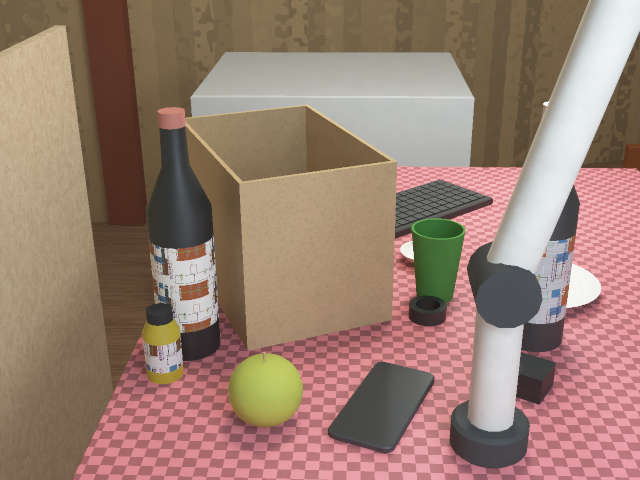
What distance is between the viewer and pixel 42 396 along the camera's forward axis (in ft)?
4.876

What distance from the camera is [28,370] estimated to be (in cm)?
142.1

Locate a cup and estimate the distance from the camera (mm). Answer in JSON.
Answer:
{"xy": [437, 256], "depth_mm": 1081}

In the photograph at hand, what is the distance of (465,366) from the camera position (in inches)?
38.41

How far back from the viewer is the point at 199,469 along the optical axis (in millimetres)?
808

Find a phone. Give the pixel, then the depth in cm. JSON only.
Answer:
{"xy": [382, 407], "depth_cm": 88.7}

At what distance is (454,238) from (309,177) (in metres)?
0.234

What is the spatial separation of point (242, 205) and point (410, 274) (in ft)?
1.184

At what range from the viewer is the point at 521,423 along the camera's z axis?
81.6cm

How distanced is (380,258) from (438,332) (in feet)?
0.403

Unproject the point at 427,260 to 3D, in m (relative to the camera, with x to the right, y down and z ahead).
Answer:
(0.144, 0.027, 1.089)

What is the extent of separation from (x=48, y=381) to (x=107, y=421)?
0.694 meters

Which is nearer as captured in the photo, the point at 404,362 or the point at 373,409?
the point at 373,409

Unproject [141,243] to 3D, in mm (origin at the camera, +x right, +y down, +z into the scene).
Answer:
(-699, 14, 3189)

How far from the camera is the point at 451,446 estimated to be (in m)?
0.831

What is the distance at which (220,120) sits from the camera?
47.09 inches

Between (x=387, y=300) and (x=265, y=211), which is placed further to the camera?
(x=387, y=300)

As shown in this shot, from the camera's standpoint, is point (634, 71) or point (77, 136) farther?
point (634, 71)

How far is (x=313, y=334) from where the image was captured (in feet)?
3.412
